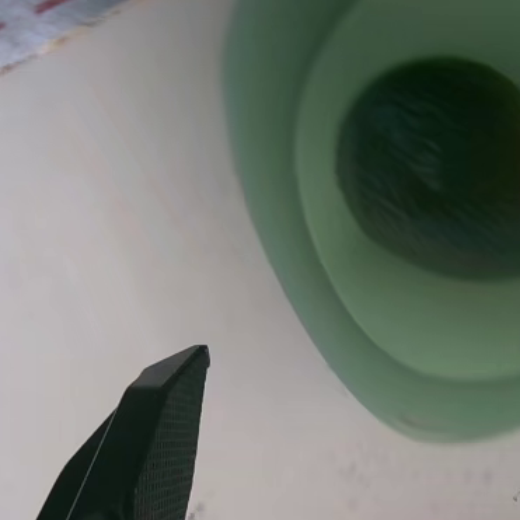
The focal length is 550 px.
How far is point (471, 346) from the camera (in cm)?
22.7
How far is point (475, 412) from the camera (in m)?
0.240
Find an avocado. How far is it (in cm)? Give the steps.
Pixel: (446, 168)
Opposite edges: (413, 61), (474, 279)
Apparent size = √((474 - 413)² + (279 - 61)²) = 226 px
Real size ≈ 8.2 cm
Distance from the camera = focal length × real size / apparent size = 550 × 8.2 / 226 = 20.0 cm
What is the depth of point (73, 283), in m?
0.195
